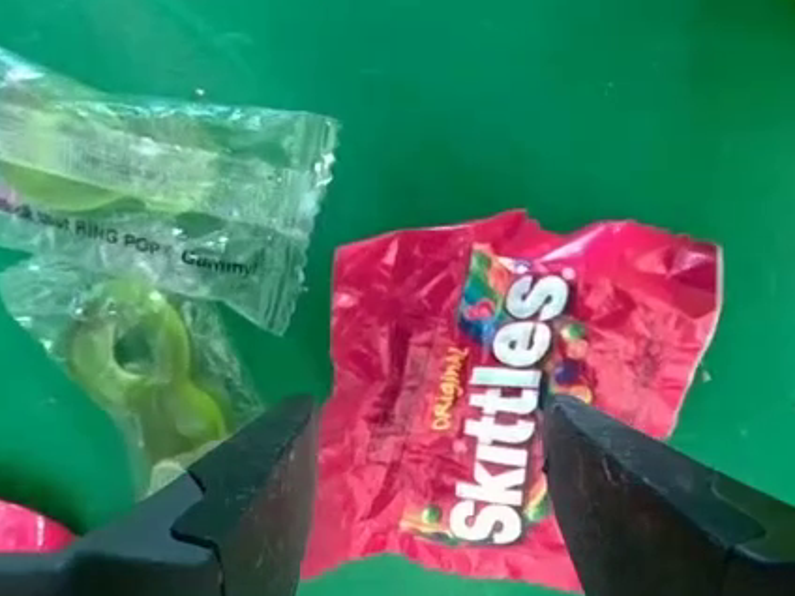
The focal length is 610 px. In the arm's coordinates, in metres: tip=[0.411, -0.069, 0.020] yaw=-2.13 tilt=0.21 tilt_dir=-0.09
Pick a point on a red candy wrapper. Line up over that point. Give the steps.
Red candy wrapper: at (495, 315)
Going straight down, the gripper lands at: (444, 414)
Gap right in the picture ≈ 0.009 m
Gap up in the picture ≈ 0.020 m
Picture right, in the arm's axes = (cos(yaw), sin(yaw)) = (cos(-2.13), sin(-2.13)) = (-0.531, -0.848)
Picture up, in the arm's axes = (-sin(yaw), cos(yaw)) = (0.848, -0.531)
Move = gap right × picture right + gap up × picture up = 0.009 × (-0.531, -0.848) + 0.020 × (0.848, -0.531) = (0.012, -0.018) m
Goal = tip + move = (0.411, -0.069) + (0.012, -0.018) = (0.423, -0.087) m
Length of the move = √(0.012² + (-0.018)²) = 0.022 m
Lined up already (within 0.02 m)? 0.022 ≥ 0.02, so no
